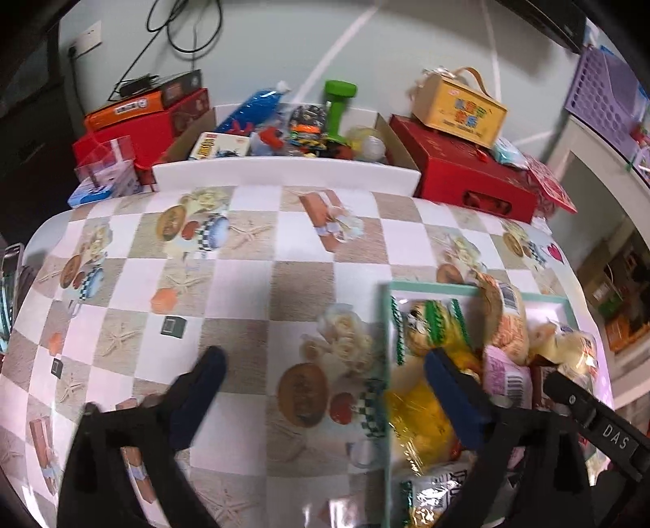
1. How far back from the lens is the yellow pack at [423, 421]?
13.7 cm
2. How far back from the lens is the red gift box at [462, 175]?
37.4 cm
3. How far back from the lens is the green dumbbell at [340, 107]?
45.9 cm
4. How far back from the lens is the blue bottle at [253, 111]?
42.2 cm
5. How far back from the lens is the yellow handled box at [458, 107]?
38.7 cm
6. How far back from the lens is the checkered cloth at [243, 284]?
23.0 cm
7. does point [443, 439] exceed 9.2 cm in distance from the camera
Yes
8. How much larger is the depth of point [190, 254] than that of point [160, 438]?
19.1 cm
